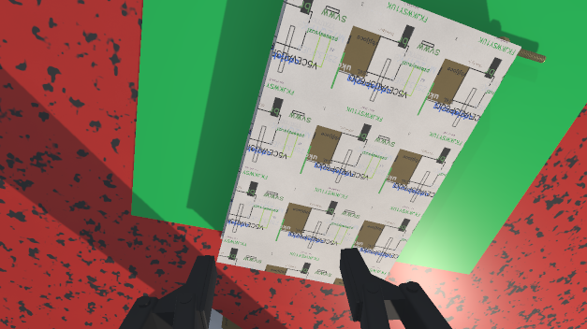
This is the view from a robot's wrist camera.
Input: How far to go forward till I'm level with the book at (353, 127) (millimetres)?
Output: around 108 mm
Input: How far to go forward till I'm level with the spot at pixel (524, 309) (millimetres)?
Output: around 139 mm
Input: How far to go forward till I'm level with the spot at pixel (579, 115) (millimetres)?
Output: around 144 mm
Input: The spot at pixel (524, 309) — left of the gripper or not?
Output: no
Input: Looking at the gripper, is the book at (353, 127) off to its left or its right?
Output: right
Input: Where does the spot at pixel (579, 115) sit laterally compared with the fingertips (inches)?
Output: 9.6 in to the right
